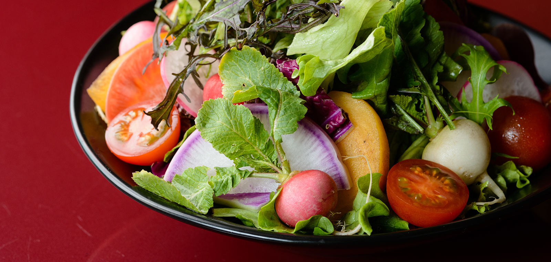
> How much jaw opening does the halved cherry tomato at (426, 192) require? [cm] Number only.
2.9
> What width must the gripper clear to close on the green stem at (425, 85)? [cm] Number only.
0.3
